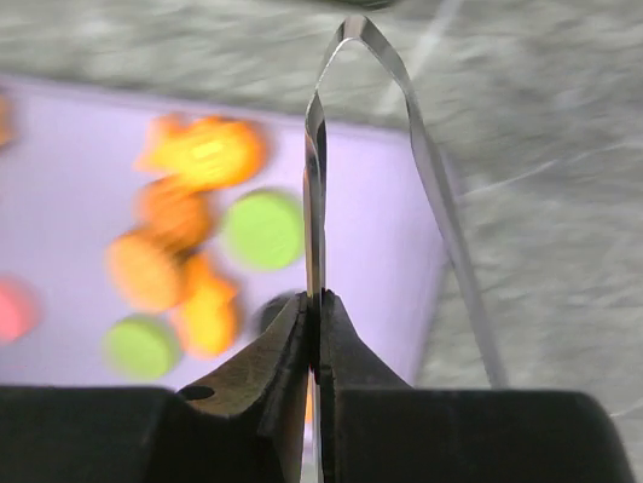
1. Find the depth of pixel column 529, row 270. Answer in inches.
10.0 inches
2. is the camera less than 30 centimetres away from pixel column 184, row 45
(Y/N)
Y
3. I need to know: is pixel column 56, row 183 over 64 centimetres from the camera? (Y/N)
N
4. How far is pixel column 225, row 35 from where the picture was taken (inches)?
8.9 inches
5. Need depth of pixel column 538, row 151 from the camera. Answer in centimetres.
22.9 centimetres
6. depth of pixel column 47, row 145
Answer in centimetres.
25.8 centimetres
